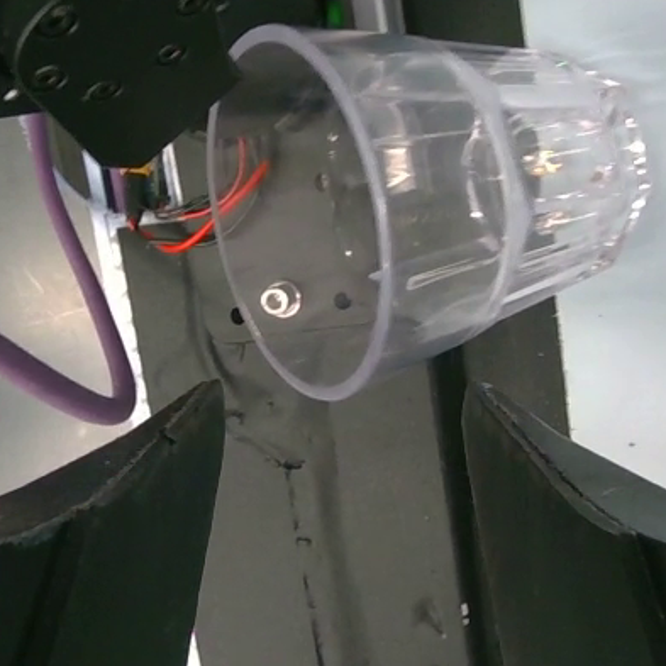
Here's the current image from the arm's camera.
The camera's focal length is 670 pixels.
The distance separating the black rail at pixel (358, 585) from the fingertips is 12.8 cm.
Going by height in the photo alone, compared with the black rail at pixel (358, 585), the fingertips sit higher.
